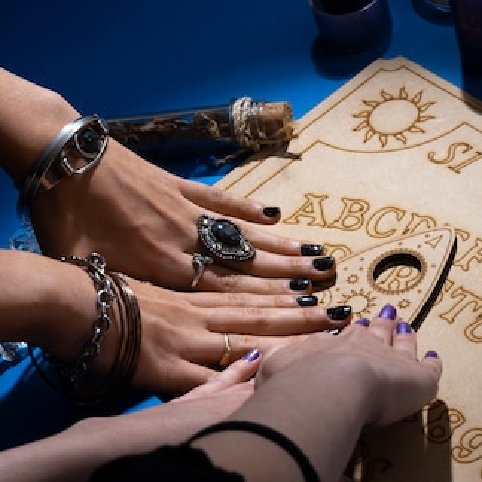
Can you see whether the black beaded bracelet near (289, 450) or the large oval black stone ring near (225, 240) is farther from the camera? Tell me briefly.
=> It would be the large oval black stone ring.
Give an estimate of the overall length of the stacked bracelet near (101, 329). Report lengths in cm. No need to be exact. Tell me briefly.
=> 7 cm end to end.
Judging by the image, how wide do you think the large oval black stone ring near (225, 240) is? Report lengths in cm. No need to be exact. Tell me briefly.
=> roughly 2 cm
